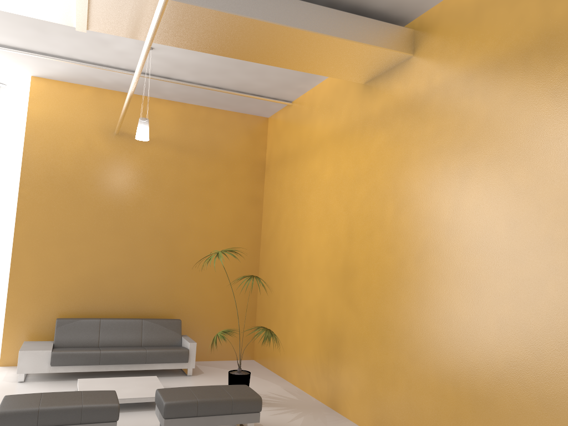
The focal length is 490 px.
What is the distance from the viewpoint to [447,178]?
4.62 meters

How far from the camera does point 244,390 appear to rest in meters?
5.26

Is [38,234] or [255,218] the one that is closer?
[38,234]

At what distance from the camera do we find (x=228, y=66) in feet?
22.7

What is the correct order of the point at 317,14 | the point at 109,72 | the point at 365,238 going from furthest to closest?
the point at 109,72, the point at 365,238, the point at 317,14

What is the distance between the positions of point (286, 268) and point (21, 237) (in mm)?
4130

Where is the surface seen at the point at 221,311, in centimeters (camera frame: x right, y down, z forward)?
(-111, 175, 874)

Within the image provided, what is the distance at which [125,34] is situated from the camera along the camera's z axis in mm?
5014

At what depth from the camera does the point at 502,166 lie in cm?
403

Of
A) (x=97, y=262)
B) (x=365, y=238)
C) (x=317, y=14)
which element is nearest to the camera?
(x=317, y=14)

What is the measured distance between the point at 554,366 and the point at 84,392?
13.6ft

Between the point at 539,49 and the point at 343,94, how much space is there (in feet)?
10.3

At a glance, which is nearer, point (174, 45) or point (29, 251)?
point (174, 45)

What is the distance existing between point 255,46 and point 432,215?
8.28 ft

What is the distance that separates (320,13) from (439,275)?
2.80 m

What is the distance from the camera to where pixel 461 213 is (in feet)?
14.5

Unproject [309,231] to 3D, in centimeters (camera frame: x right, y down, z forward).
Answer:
(37, 27, 726)

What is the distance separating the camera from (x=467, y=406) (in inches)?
163

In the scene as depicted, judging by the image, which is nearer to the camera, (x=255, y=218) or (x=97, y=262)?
(x=97, y=262)

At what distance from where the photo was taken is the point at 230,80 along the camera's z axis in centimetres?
747

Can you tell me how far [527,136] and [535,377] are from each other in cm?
181

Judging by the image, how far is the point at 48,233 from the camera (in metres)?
7.74

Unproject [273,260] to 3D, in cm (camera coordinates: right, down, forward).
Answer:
(-19, 82, 847)
